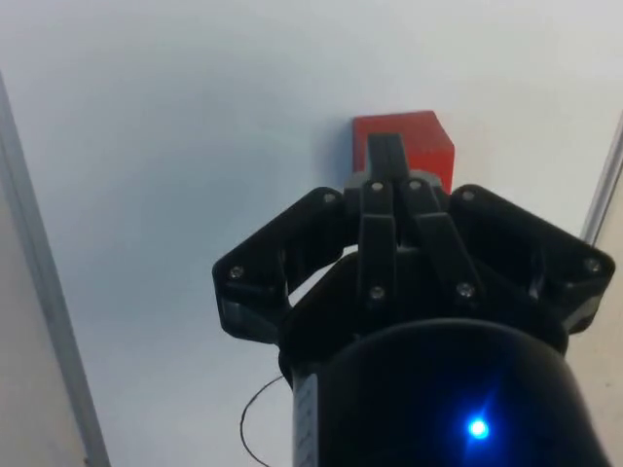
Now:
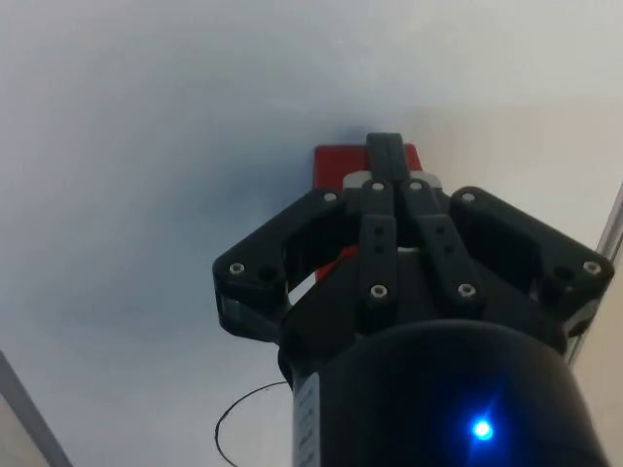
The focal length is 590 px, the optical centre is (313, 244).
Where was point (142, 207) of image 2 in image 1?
[218, 194]
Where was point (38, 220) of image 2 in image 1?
[133, 200]
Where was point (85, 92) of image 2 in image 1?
[193, 97]
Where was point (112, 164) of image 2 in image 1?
[202, 156]
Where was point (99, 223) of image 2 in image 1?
[181, 206]
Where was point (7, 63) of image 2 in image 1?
[140, 70]
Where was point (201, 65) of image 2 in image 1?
[284, 81]
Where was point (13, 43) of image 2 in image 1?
[148, 55]
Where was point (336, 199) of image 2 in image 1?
moved
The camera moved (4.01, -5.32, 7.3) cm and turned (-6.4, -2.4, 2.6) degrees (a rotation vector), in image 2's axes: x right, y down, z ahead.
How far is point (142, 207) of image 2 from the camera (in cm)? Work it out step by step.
In image 1: (218, 194)
Lens distortion: small
Corrected for the turn = (218, 194) rotated by (6.4, 2.4, -2.6) degrees = (238, 131)
Disparity in x = 238 - 142 = 96 px
Pixels from centre = 238 - 313 = -75 px
Depth = (focal length * move right - pixels from centre * move ahead) / disparity = (590 * 4.01 - (-75) * 7.3) / 96 = (2365.9 - (-547.5)) / 96 = 2913.4 / 96 = 30.3 cm
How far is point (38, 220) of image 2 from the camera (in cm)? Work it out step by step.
In image 1: (133, 200)
Lens distortion: small
Corrected for the turn = (133, 200) rotated by (6.4, 2.4, -2.6) degrees = (154, 142)
Disparity in x = 154 - 38 = 116 px
Pixels from centre = 154 - 313 = -159 px
Depth = (focal length * move right - pixels from centre * move ahead) / disparity = (590 * 4.01 - (-159) * 7.3) / 116 = (2365.9 - (-1160.7)) / 116 = 3526.6 / 116 = 30.4 cm
